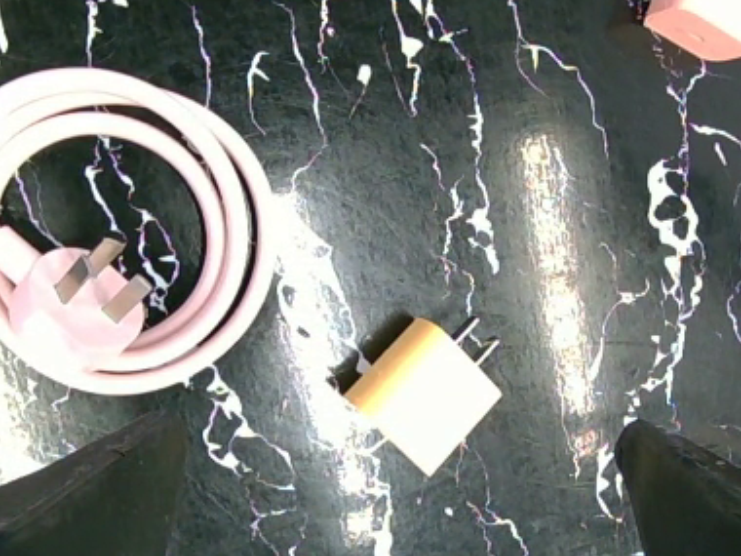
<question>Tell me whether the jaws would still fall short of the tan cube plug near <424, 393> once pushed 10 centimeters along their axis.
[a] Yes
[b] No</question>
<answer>[b] No</answer>
